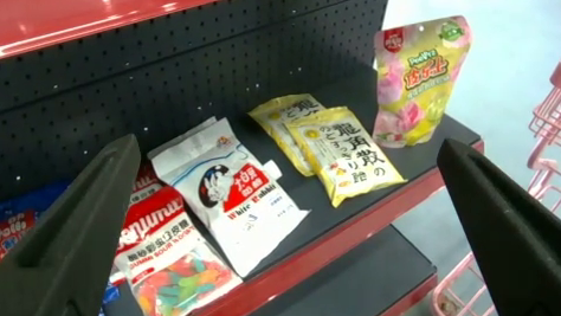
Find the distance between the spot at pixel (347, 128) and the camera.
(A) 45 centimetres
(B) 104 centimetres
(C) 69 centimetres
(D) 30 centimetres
C
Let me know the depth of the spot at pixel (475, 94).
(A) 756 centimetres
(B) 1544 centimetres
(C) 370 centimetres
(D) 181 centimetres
D
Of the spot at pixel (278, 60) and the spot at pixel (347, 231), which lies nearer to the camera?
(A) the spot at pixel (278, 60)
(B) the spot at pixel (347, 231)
B
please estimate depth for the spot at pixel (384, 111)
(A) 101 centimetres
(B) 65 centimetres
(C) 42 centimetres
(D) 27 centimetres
B
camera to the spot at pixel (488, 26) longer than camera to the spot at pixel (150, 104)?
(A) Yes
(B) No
A
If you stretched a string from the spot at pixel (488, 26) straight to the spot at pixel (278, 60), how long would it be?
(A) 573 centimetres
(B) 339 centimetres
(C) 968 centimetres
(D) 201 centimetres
D
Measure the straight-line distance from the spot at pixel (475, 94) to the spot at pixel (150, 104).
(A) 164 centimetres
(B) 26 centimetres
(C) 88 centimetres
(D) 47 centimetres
A
